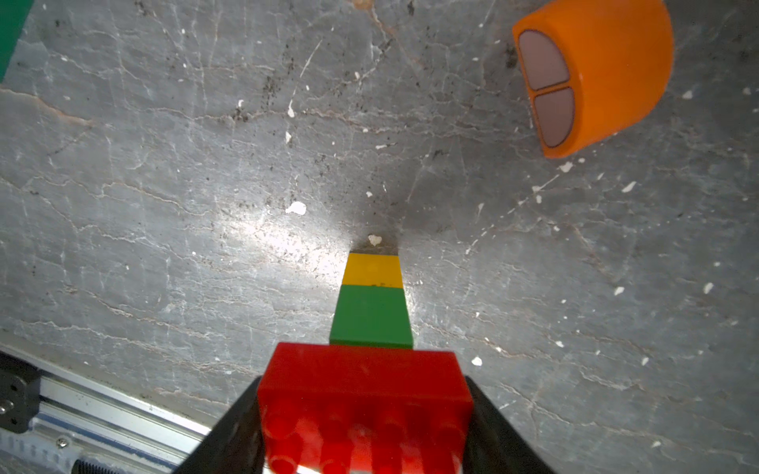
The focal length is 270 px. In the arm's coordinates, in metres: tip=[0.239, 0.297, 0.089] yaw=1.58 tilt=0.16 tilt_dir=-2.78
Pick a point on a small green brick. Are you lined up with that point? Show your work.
Small green brick: at (370, 321)
Where the gripper would land: (367, 389)
Error right in the image ≈ 0.000 m
Error up in the image ≈ 0.013 m
Image right, in the arm's axes = (cos(yaw), sin(yaw)) = (cos(1.58), sin(1.58)) = (-0.009, 1.000)
Image up, in the arm's axes = (-sin(yaw), cos(yaw)) = (-1.000, -0.009)
Move = error right × image right + error up × image up = 0.000 × (-0.009, 1.000) + 0.013 × (-1.000, -0.009) = (-0.013, 0.000) m
Target = tip + move = (0.239, 0.297) + (-0.013, 0.000) = (0.226, 0.297) m
Length of the move = √((-0.013)² + 0.000²) = 0.013 m
Lined up (within 0.02 m)? 0.013 < 0.02, so yes
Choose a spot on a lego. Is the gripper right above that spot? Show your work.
Lego: at (359, 409)
Where the gripper would land: (367, 389)
Error right in the image ≈ -0.001 m
Error up in the image ≈ 0.009 m, ignoring height (the point only appears below the landing spot because of the viewpoint)
Image right, in the arm's axes = (cos(yaw), sin(yaw)) = (cos(1.58), sin(1.58)) = (-0.009, 1.000)
Image up, in the arm's axes = (-sin(yaw), cos(yaw)) = (-1.000, -0.009)
Move = error right × image right + error up × image up = -0.001 × (-0.009, 1.000) + 0.009 × (-1.000, -0.009) = (-0.009, -0.001) m
Target = tip + move = (0.239, 0.297) + (-0.009, -0.001) = (0.230, 0.296) m
Length of the move = √((-0.009)² + (-0.001)²) = 0.009 m
Lined up (within 0.02 m)? 0.009 < 0.02, so yes
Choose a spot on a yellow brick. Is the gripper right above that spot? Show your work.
Yellow brick: at (370, 270)
Where the gripper would land: (367, 389)
Error right in the image ≈ -0.002 m
Error up in the image ≈ 0.016 m
Image right, in the arm's axes = (cos(yaw), sin(yaw)) = (cos(1.58), sin(1.58)) = (-0.009, 1.000)
Image up, in the arm's axes = (-sin(yaw), cos(yaw)) = (-1.000, -0.009)
Move = error right × image right + error up × image up = -0.002 × (-0.009, 1.000) + 0.016 × (-1.000, -0.009) = (-0.016, -0.002) m
Target = tip + move = (0.239, 0.297) + (-0.016, -0.002) = (0.223, 0.295) m
Length of the move = √((-0.016)² + (-0.002)²) = 0.016 m
Lined up (within 0.02 m)? 0.016 < 0.02, so yes
